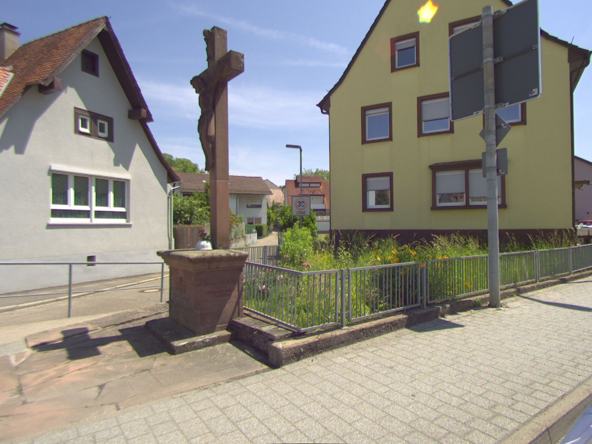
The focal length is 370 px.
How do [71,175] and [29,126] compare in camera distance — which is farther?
[71,175]

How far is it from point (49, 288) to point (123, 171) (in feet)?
16.0

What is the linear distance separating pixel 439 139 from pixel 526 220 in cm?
424

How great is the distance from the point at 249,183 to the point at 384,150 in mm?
45625

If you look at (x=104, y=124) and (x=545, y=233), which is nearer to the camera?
(x=545, y=233)

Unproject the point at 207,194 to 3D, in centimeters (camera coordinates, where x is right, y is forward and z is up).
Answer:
(-790, 3327, 243)

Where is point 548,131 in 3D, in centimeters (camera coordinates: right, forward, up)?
(867, 1224, 299)

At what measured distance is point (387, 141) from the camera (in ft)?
50.0

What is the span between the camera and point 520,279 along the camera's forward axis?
7.19 meters

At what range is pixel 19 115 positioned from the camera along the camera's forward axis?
11.6 m

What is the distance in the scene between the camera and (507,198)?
12809 mm

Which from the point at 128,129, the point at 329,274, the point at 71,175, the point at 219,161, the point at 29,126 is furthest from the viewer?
the point at 128,129

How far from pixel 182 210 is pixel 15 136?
611 inches

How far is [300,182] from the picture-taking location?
260 ft

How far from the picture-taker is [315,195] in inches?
3013

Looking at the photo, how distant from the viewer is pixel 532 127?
12451 millimetres

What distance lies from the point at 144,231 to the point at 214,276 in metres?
3.61

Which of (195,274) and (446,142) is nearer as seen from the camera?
(446,142)

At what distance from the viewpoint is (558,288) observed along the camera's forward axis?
712 centimetres

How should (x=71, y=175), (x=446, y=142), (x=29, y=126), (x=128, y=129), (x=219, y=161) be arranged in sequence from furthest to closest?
(x=128, y=129), (x=446, y=142), (x=71, y=175), (x=29, y=126), (x=219, y=161)

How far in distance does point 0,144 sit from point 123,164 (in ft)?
13.4

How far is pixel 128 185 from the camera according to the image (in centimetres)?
1493

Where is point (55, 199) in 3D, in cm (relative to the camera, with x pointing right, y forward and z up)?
(-804, 1265, 71)
